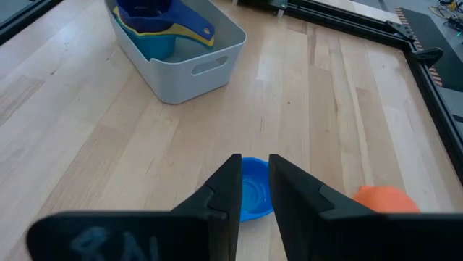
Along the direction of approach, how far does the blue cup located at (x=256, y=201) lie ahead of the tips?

Roughly 0.123 meters ahead of the tips.

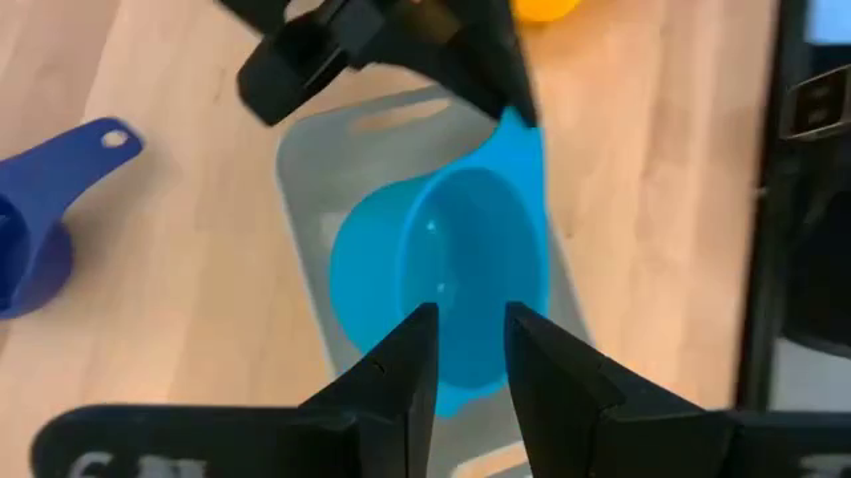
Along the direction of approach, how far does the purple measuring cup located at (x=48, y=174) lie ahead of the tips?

Roughly 0.131 meters ahead of the tips.

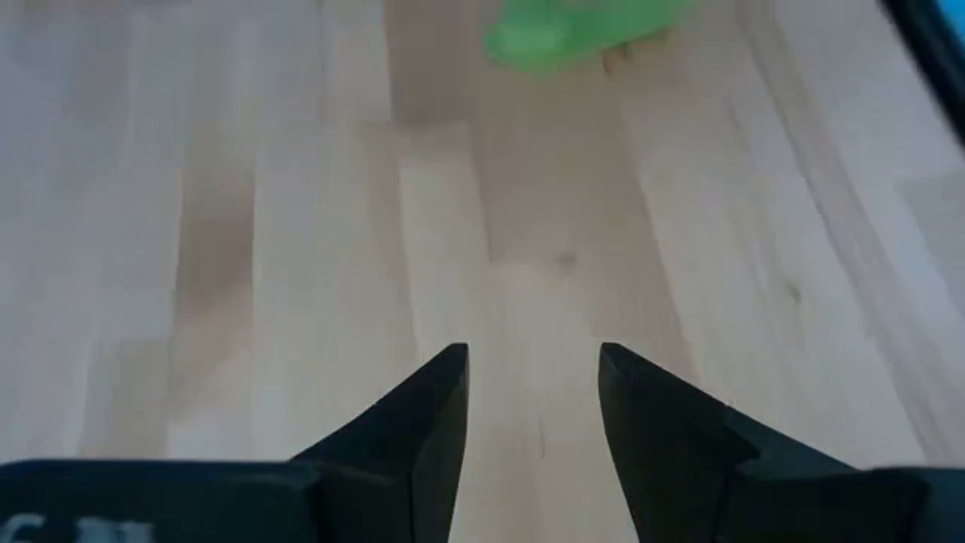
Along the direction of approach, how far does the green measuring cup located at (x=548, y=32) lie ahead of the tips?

Roughly 0.256 meters ahead of the tips.

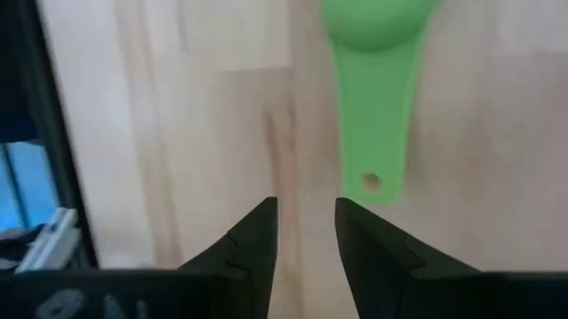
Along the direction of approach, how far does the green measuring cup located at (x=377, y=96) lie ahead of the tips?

Roughly 0.030 meters ahead of the tips.

